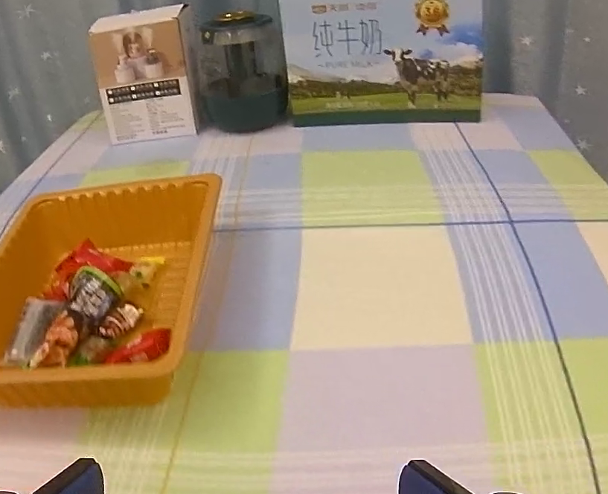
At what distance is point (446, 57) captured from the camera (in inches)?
29.04

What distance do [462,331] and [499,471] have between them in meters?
0.136

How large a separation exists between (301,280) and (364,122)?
0.365 metres

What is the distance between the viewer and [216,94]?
0.783m

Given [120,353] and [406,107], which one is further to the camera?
[406,107]

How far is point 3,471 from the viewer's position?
1.141 feet

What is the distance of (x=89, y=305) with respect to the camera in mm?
457

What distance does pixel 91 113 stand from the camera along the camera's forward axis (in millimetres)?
968

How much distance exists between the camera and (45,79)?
1000 mm

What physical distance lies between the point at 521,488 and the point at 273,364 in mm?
209

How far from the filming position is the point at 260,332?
1.502 feet

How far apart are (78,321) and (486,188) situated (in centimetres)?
46.3

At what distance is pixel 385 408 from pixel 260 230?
26.2 cm

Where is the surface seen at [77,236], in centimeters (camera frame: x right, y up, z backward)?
(-24.5, 1.6, -57.4)

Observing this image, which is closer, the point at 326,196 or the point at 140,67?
the point at 326,196

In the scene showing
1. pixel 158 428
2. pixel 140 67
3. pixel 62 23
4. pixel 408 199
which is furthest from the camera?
pixel 62 23

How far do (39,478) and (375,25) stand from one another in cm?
66.8

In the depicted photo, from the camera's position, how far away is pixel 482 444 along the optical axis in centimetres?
35.1

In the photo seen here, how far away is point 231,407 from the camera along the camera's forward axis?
39.4 cm

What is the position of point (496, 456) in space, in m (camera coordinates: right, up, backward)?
(0.132, -0.136, -0.342)

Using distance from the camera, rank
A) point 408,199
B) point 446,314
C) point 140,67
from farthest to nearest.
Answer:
1. point 140,67
2. point 408,199
3. point 446,314

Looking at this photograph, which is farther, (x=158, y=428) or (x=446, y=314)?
(x=446, y=314)

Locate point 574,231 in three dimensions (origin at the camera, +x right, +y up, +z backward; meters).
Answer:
(0.289, 0.025, -0.549)
